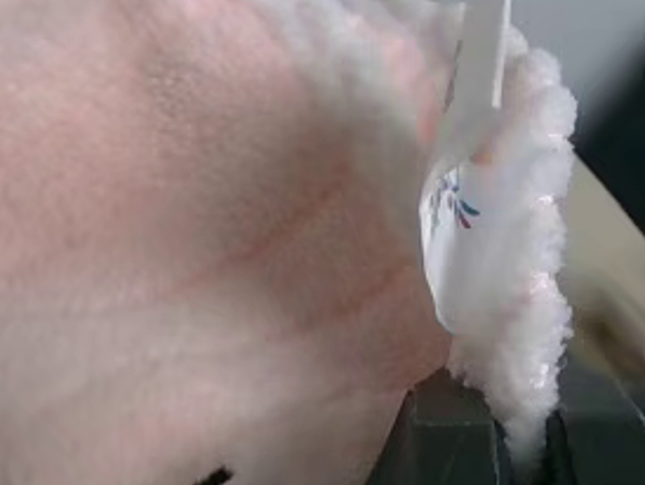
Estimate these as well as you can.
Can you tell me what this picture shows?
A close-up of a pale pink, fuzzy item beside a fluffy white edge with a white printed label, just above dark gripper jaws.
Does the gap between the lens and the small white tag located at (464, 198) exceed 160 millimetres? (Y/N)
N
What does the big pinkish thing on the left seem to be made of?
Soft, fuzzy plush fabric
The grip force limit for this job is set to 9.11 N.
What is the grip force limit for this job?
9.11 N
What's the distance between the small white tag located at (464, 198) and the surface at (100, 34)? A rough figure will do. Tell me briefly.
Best guess: 52 millimetres.
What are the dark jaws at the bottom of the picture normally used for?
Gripping and holding objects
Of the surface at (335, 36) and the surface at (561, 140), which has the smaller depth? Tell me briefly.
The surface at (561, 140) is closest.
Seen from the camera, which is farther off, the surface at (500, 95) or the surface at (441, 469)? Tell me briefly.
The surface at (500, 95), by depth.
